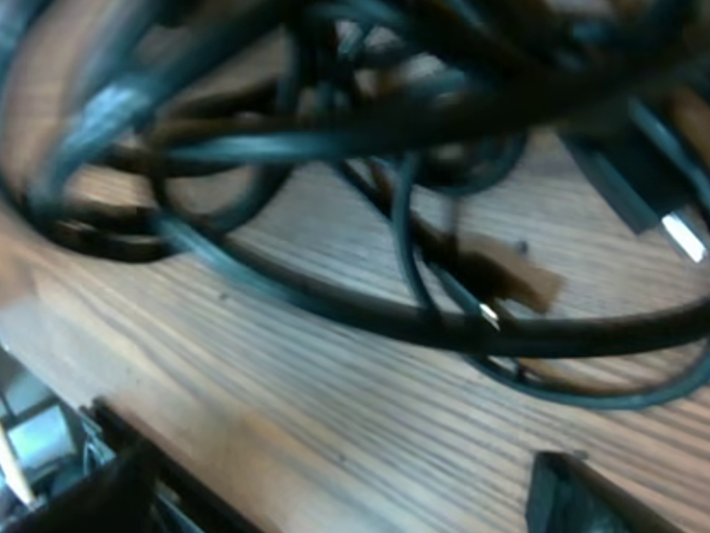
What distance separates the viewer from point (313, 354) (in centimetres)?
25.3

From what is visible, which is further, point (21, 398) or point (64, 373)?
point (21, 398)

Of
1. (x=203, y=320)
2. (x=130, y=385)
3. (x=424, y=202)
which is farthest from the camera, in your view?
(x=130, y=385)

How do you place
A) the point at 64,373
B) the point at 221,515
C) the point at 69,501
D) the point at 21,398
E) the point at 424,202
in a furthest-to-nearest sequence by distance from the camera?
1. the point at 21,398
2. the point at 64,373
3. the point at 221,515
4. the point at 424,202
5. the point at 69,501

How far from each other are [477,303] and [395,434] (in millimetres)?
87

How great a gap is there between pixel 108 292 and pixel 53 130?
115 millimetres

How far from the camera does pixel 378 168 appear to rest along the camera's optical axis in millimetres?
187

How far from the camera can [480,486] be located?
8.37 inches

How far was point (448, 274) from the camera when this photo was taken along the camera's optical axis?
17.9 centimetres

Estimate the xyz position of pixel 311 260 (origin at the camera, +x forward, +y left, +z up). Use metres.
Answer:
(0.228, 0.018, 0.002)

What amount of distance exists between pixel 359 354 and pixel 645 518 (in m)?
0.166

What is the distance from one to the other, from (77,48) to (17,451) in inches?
90.68

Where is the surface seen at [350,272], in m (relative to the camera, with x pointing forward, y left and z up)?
(0.215, 0.002, -0.002)

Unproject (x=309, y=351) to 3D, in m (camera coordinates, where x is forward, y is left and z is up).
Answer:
(0.253, 0.021, -0.039)

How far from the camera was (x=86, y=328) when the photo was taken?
456 millimetres

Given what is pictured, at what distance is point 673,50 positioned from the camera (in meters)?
0.105

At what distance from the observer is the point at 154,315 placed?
353mm

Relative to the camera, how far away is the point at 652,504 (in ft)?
0.544

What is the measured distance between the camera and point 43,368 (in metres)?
0.614

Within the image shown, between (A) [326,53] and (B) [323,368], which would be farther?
(B) [323,368]

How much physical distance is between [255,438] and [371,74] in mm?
231

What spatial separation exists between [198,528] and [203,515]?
0.012m

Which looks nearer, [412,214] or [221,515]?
[412,214]
